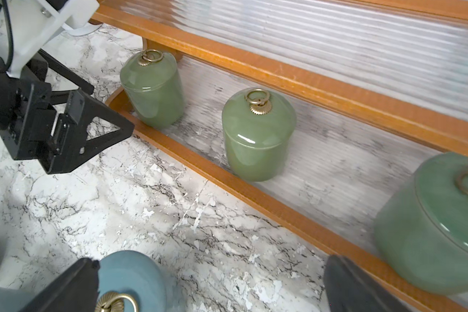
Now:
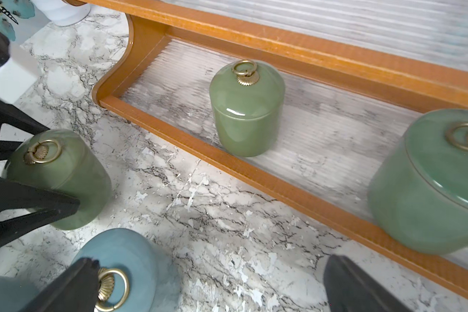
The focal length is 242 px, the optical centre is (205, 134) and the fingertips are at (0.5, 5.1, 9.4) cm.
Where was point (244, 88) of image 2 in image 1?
[257, 116]
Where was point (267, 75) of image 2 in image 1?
[280, 104]
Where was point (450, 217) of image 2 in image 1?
[457, 261]
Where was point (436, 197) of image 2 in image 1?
[443, 241]
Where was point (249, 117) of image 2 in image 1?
[260, 145]
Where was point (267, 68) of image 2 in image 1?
[279, 98]
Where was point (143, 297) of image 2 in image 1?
out of view
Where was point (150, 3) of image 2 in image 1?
[169, 30]
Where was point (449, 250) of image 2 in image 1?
[455, 291]
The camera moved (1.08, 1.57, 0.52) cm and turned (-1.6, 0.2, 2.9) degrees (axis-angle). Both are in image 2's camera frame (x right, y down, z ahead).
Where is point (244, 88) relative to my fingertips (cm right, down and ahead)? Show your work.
In image 1: (257, 116)
Lens distortion: small, but non-square pixels can throw off triangulation
Estimated depth ≈ 22.6 cm
Right of the camera ≈ 3.7 cm
Down from the camera ≈ -4.0 cm
From the fingertips = (right, down, depth) - fingertips = (3.7, -4.0, 22.6) - (0.5, 5.1, 9.4) = (3.2, -9.1, 13.2) cm
Would closing now pinch that exact spot? no
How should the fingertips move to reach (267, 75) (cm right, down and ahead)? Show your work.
In image 1: (280, 104)
Lens distortion: small
Without the rotation = (280, 104) rotated by (1.6, -0.2, -2.9) degrees = (278, 93)
Disparity in y = 93 - 75 = 18 px
Pixels from centre = 93 - 134 = -41 px
Depth = (focal length * move down - pixels from centre * move ahead) / disparity = (242 * 1.57 - (-41) * 0.52) / 18 = (379.94 - (-21.32)) / 18 = 401.26 / 18 = 22.3 cm
Right of the camera ≈ 5.7 cm
Down from the camera ≈ -5.1 cm
From the fingertips = (right, down, depth) - fingertips = (5.7, -5.1, 22.3) - (0.5, 5.1, 9.4) = (5.2, -10.2, 12.9) cm
Would closing now pinch that exact spot? no
